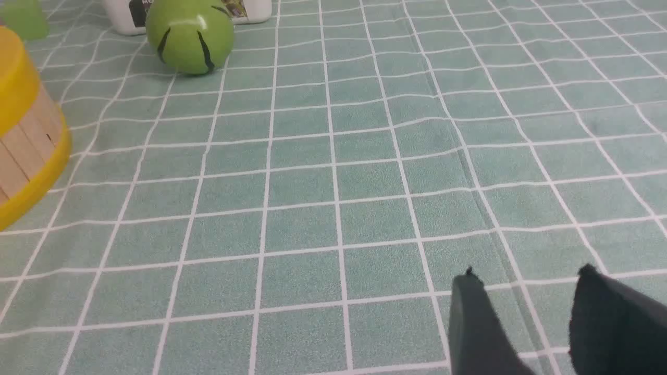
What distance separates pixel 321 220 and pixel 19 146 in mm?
204

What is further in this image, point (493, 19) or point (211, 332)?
point (493, 19)

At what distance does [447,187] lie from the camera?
32.2 centimetres

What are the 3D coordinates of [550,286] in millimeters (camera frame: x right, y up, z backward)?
(113, -50, -259)

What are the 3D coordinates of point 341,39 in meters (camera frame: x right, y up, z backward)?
(-0.002, 0.164, -0.495)

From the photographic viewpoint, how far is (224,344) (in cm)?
24.7

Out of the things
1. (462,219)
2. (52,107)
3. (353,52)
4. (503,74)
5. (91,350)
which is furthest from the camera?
(353,52)

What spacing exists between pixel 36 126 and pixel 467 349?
34.5cm

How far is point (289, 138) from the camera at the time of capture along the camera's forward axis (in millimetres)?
376

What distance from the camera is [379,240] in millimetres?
291

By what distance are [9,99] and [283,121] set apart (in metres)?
0.19

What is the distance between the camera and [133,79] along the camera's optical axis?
463 mm

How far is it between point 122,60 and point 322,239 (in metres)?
0.34

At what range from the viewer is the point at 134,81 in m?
0.46

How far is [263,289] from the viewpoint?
27.0cm

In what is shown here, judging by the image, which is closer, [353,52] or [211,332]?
[211,332]

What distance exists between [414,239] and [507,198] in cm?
7.2

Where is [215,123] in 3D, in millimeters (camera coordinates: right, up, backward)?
(-108, 61, -398)

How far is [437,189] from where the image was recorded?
1.054 feet

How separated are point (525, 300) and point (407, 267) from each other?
2.55 inches

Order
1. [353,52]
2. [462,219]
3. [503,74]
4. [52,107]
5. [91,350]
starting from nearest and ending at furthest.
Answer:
[91,350] → [462,219] → [52,107] → [503,74] → [353,52]

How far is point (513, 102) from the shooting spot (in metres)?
0.39

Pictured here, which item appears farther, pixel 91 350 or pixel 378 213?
pixel 378 213
